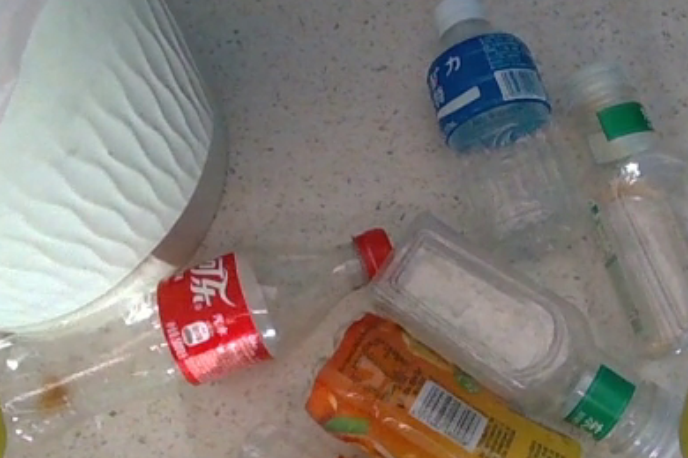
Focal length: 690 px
Is the right half of the image free of the white cap at 461,11? -> No
Which way, left or right, should you tell someone standing behind the camera and facing the same way to turn so the white cap at 461,11 is straight ahead? -> Right
Would the green cap at 600,402 survive a crop that discards the right half of the image? -> No
If the camera had to face away from the green cap at 600,402, which way would it rotate, left or right? -> Left
Because of the red-labelled bottle at 212,328, which side of the frame is the safe lane, right or left? -> Right
Would a block dropped immediately to the image-left of the orange juice bottle at 441,416 crowd the space between the orange juice bottle at 441,416 and the red-labelled bottle at 212,328? -> Yes
